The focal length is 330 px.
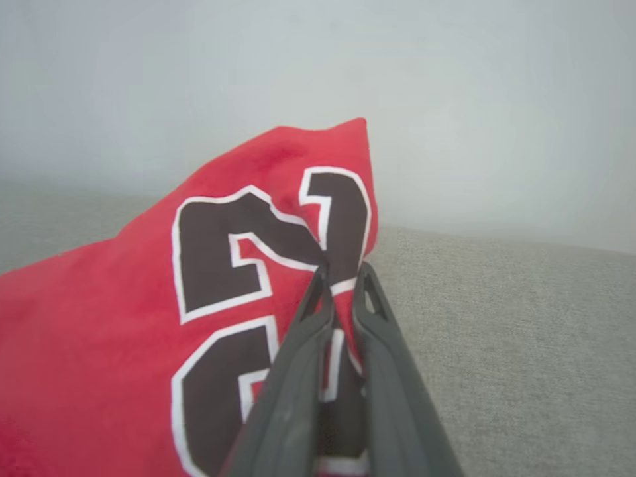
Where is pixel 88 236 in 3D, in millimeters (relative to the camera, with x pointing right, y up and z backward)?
(-188, 1, -288)

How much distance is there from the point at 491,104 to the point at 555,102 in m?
0.063

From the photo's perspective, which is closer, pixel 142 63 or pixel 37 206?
pixel 37 206

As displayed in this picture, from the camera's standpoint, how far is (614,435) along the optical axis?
131 millimetres

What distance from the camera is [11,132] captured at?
1.707ft

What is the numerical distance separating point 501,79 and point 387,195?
0.174 meters

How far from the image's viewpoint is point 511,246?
261 mm

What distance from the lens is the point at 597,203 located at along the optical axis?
1.153 ft

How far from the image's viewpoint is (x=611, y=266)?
238 mm

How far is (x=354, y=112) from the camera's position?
1.234 feet

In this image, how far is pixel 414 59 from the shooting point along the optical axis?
1.090 ft

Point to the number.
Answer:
[209,232]

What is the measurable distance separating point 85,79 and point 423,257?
1.533 ft

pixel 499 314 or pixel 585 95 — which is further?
pixel 585 95

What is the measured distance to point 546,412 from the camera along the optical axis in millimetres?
142

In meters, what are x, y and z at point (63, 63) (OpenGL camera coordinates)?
(-0.310, 0.214, -0.436)

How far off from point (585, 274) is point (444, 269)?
11.4 cm

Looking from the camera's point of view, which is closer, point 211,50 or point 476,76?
point 476,76
